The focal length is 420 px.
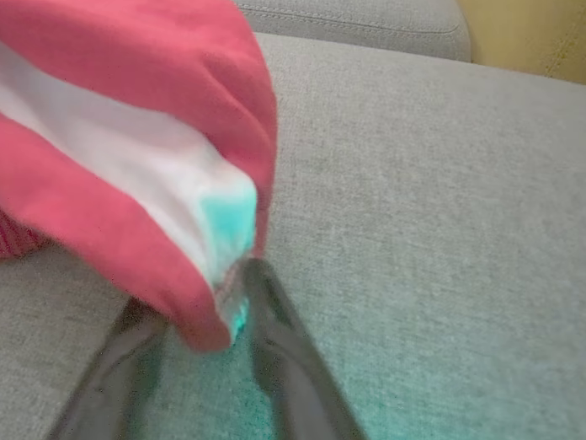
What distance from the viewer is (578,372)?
0.397 feet

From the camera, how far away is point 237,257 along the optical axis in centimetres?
9.0

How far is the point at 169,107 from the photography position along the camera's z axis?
0.088 meters

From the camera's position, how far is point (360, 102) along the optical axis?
0.210 meters

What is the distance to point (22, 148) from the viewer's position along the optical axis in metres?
0.080

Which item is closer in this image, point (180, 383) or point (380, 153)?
point (180, 383)

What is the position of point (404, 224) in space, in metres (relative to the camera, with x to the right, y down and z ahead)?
(0.036, 0.002, 0.149)

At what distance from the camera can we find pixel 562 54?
430 mm

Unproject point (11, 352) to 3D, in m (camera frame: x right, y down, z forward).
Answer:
(-0.070, 0.033, 0.090)

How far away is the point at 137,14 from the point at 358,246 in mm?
90

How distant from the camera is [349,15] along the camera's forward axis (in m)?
0.459

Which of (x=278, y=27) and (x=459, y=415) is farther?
(x=278, y=27)

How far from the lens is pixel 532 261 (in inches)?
5.81

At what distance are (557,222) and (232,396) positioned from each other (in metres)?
0.133

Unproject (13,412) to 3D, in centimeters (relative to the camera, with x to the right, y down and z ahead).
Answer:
(-6.3, 4.4, 8.2)

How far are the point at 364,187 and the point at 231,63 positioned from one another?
81 millimetres

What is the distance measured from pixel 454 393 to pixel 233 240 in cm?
6.7

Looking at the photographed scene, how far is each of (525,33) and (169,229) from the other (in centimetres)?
48.6

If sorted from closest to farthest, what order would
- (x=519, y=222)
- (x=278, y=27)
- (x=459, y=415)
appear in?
(x=459, y=415) → (x=519, y=222) → (x=278, y=27)

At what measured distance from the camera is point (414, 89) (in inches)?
9.25

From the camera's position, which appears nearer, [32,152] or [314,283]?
[32,152]

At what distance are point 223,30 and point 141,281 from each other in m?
0.062

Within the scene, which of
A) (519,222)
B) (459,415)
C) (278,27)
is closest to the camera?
(459,415)
